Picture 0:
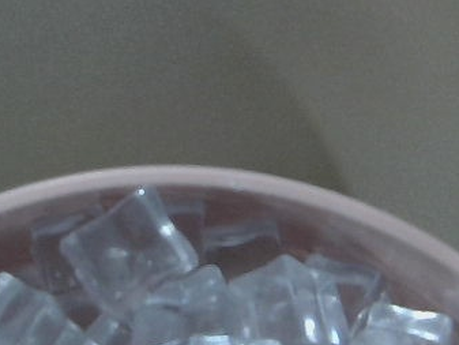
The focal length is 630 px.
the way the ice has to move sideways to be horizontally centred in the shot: right.
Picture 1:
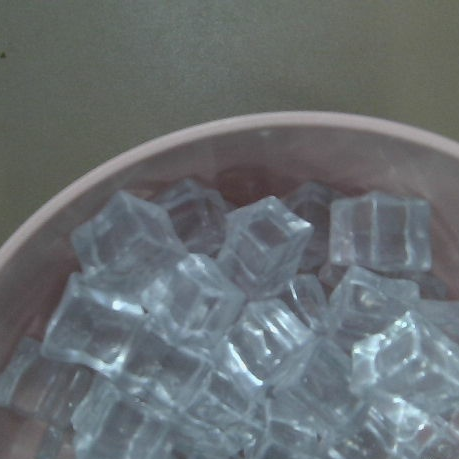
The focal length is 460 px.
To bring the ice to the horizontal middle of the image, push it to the left.
